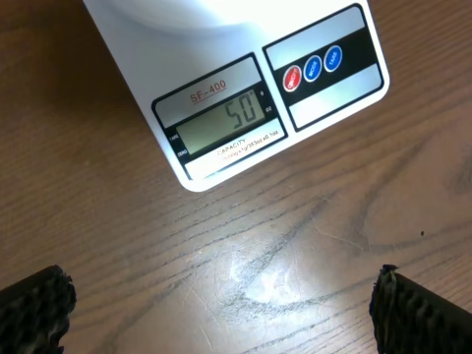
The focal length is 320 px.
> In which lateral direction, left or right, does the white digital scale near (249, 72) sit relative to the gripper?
Right.
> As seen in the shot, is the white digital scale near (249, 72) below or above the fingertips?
Above.
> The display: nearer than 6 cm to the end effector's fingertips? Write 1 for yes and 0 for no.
0
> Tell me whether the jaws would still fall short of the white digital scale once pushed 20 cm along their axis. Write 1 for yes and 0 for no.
0
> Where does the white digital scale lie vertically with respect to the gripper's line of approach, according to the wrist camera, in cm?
Up by 4.5 cm.
